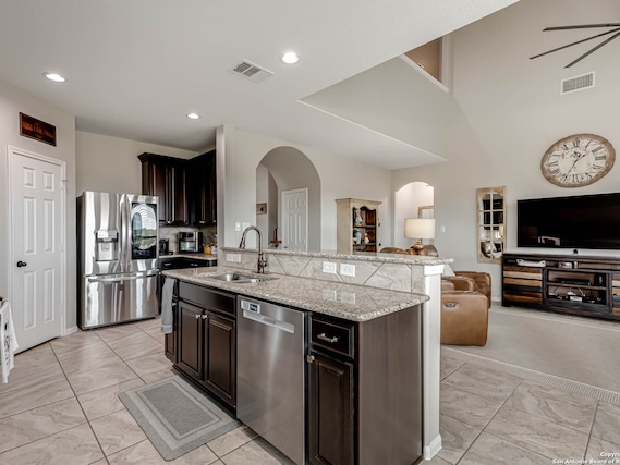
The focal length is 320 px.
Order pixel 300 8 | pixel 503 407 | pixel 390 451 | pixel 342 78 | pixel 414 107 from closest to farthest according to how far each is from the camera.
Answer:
pixel 390 451, pixel 300 8, pixel 503 407, pixel 342 78, pixel 414 107

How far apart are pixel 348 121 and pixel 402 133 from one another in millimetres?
1297

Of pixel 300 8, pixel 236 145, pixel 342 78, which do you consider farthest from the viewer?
pixel 236 145

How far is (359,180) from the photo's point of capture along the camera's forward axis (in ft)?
20.6

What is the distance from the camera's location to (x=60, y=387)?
246 centimetres

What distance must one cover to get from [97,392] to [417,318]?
95.7 inches

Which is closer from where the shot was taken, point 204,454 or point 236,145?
point 204,454

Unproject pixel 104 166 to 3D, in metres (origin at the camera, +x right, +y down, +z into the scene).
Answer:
(-2.99, -0.97, 4.52)

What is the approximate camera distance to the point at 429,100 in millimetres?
5175

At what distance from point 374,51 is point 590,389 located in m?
3.09

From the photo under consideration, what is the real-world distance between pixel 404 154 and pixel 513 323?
3.06m

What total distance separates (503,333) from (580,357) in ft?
2.60

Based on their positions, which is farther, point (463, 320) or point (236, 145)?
point (236, 145)

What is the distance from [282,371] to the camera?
170cm

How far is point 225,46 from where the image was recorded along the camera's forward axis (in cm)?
228

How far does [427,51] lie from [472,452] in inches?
235

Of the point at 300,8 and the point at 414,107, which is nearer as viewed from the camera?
the point at 300,8

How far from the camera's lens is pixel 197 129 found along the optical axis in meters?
4.14

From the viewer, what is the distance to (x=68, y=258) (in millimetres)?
3665

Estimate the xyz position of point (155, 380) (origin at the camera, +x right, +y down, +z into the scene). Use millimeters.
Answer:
(-1292, 1233, 2612)

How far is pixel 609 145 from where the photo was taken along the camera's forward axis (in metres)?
4.78

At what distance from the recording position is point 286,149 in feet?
16.9

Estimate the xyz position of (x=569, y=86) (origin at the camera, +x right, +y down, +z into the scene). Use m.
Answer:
(3.79, -2.14, 4.84)
